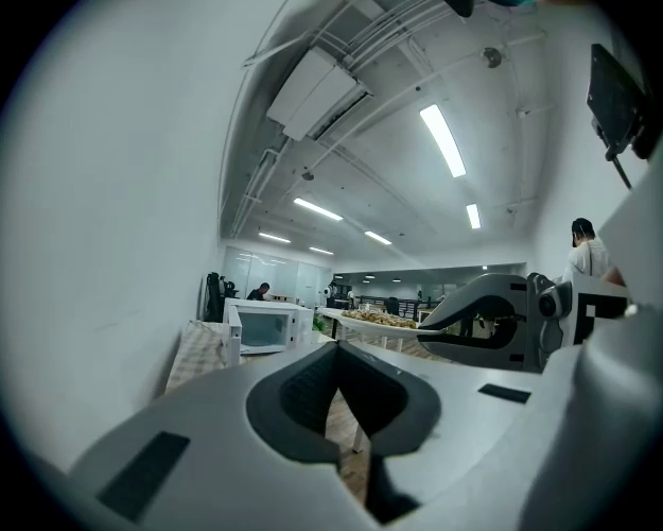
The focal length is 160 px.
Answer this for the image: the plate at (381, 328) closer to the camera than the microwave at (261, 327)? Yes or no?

yes

